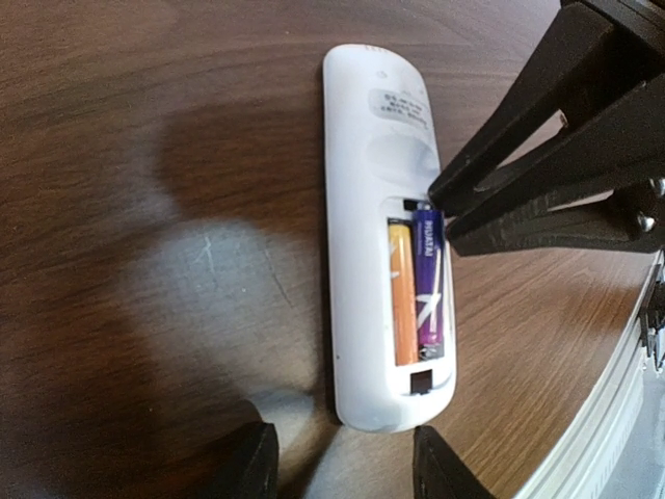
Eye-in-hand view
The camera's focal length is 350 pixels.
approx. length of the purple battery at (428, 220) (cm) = 4.7
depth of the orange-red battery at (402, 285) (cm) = 10.4
